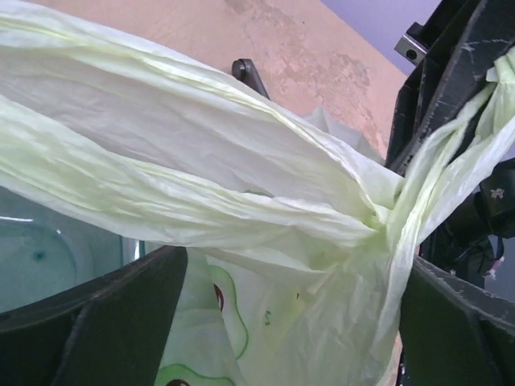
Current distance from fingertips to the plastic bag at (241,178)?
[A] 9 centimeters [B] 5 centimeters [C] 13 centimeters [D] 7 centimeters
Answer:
B
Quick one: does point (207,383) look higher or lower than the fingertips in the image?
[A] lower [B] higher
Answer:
A
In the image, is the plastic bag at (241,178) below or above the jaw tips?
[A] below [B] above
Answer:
B
